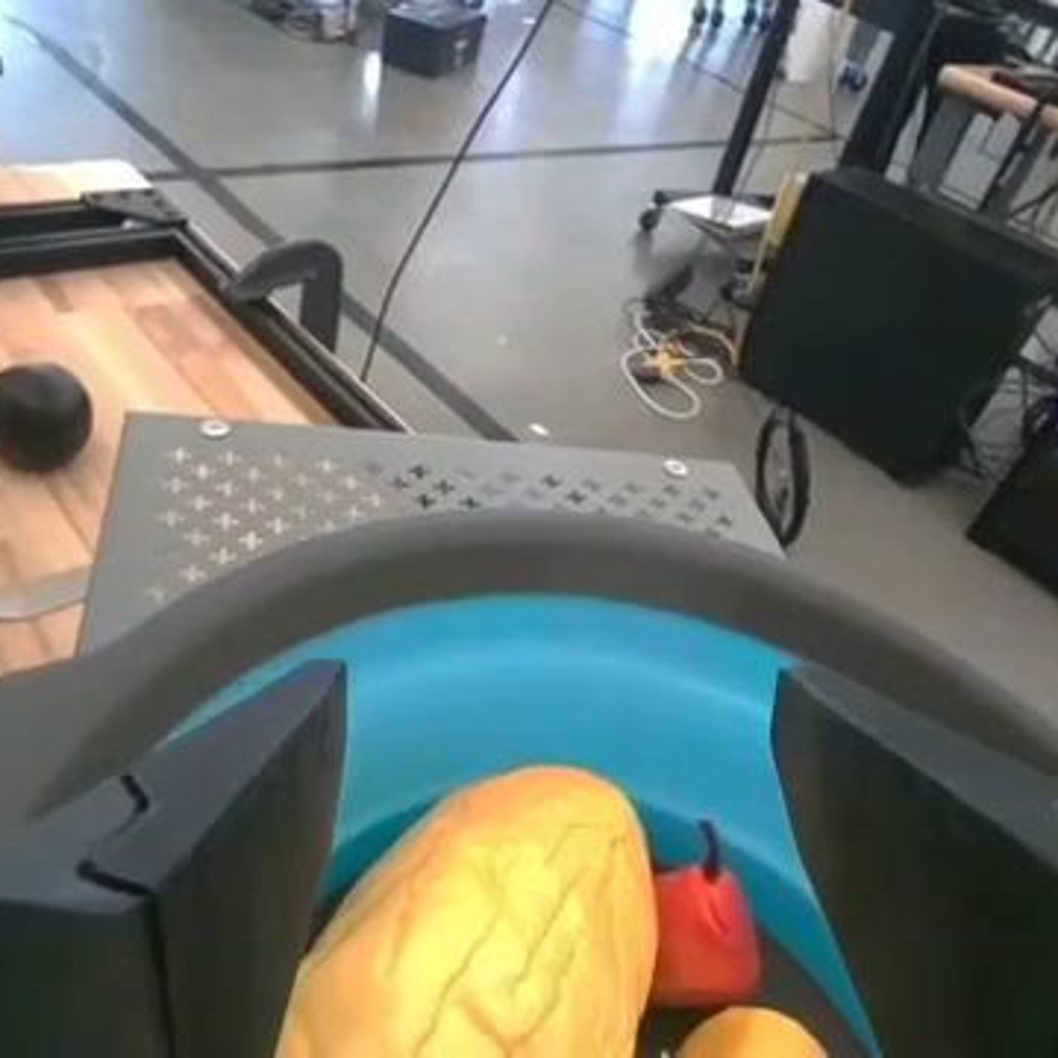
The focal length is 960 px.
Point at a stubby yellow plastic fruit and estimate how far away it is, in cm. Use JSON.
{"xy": [480, 956], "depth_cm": 14.9}
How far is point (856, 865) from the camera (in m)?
0.087
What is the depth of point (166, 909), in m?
0.061
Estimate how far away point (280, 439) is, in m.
0.336
